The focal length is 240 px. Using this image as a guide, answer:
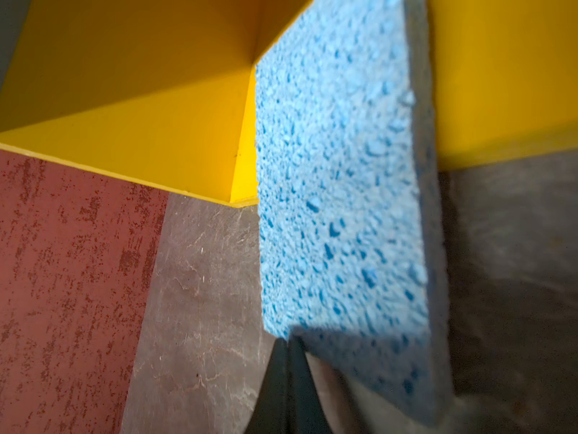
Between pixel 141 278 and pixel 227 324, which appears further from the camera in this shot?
pixel 141 278

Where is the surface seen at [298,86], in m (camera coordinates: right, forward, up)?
(0.004, 0.093, 0.047)

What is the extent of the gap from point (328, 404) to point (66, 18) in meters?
0.211

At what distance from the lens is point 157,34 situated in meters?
0.147

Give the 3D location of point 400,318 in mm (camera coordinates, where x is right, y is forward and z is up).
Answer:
(27, 61, -23)

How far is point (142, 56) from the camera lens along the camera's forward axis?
0.142 meters

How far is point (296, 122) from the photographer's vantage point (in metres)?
0.094

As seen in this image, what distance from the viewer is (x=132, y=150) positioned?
0.455 ft

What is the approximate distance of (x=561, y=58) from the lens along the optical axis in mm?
51

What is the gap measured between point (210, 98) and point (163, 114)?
35 millimetres

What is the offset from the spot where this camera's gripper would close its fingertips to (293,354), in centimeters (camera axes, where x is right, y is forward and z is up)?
(0.5, -1.4, 0.5)

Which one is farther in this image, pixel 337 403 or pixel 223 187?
pixel 223 187

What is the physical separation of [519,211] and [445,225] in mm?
17

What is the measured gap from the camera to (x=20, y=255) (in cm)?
36.5

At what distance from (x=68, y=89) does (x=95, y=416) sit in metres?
0.523

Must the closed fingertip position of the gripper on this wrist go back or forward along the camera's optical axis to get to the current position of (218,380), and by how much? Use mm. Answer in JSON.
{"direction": "forward", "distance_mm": 69}

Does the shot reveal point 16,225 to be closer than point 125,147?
No

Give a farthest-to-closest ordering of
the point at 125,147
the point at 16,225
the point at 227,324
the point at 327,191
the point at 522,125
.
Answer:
the point at 16,225 → the point at 227,324 → the point at 125,147 → the point at 327,191 → the point at 522,125

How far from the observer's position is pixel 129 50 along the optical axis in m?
0.138

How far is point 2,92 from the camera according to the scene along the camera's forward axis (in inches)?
4.24

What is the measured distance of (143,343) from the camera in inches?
14.54

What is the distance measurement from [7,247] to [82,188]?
123mm

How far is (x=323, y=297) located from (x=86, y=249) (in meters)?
0.490

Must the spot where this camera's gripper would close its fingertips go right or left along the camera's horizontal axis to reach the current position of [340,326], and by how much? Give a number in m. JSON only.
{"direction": "right", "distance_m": 0.019}

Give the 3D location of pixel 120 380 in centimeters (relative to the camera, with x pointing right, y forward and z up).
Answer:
(-30.3, 43.7, -27.5)

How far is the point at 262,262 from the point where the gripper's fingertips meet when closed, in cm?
3.5

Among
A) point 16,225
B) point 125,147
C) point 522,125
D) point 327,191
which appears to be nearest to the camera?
point 522,125
